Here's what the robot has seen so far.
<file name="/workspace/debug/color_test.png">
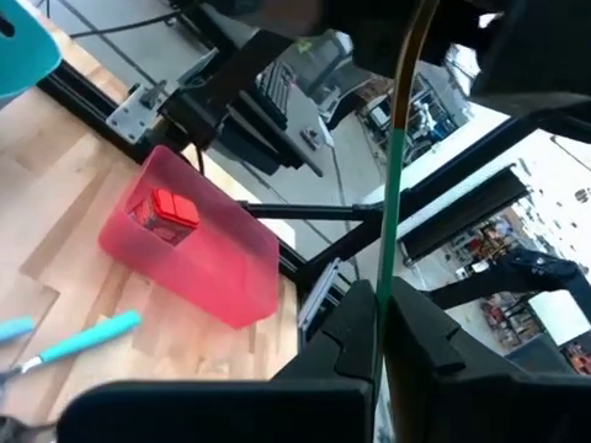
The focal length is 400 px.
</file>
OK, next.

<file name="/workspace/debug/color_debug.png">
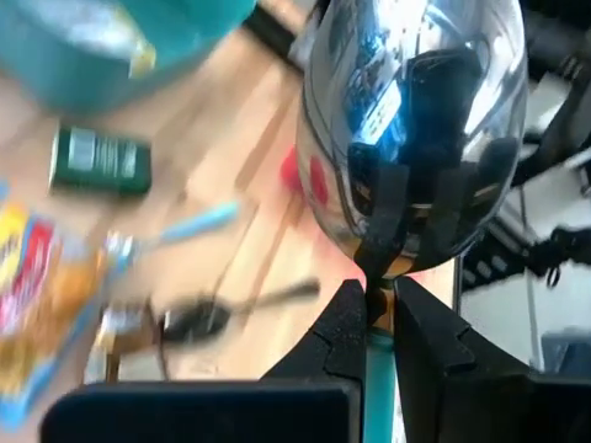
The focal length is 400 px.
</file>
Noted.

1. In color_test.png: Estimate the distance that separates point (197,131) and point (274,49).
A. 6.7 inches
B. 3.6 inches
A. 6.7 inches
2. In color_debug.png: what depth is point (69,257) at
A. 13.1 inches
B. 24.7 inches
A. 13.1 inches
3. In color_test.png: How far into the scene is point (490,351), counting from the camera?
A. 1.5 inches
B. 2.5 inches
B. 2.5 inches
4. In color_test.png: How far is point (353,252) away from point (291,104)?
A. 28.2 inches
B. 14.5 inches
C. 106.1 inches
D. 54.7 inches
A. 28.2 inches
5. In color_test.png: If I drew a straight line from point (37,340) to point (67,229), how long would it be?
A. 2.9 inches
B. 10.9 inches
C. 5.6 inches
C. 5.6 inches
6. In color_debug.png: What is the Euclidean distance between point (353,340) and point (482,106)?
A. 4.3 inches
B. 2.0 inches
B. 2.0 inches
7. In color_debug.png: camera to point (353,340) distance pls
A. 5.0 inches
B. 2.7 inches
B. 2.7 inches
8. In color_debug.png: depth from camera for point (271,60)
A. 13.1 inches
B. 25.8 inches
B. 25.8 inches
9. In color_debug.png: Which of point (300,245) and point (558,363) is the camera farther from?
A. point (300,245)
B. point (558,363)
B. point (558,363)
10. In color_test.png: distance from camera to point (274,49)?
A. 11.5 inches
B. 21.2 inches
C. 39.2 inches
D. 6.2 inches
B. 21.2 inches
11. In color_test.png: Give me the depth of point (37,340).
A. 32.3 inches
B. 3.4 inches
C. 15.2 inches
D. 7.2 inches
C. 15.2 inches
